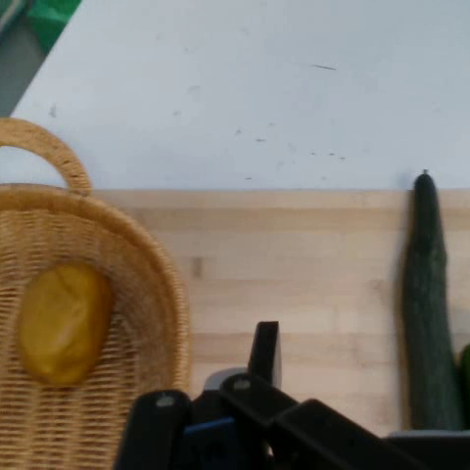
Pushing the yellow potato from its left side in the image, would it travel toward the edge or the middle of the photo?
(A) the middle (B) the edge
A

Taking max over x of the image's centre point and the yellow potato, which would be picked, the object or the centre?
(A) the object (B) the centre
B

